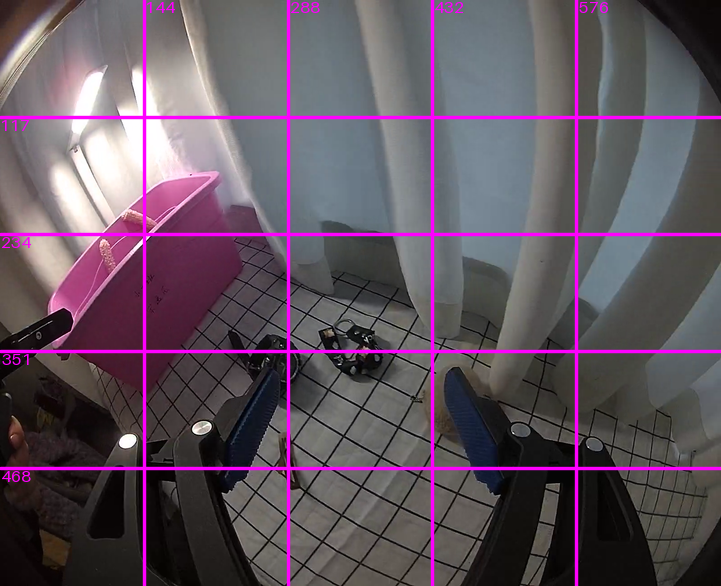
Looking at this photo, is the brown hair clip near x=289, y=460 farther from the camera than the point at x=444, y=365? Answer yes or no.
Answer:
no
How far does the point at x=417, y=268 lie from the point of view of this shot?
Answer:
roughly 28.0 cm
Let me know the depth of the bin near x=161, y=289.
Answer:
roughly 31.7 cm
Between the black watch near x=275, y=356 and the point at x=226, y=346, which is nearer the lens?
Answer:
the black watch near x=275, y=356
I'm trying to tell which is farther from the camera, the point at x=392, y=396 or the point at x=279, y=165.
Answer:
the point at x=392, y=396
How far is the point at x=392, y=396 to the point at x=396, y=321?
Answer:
roughly 10.7 cm
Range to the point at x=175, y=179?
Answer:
roughly 39.9 cm
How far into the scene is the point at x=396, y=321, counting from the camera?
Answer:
roughly 37.3 cm
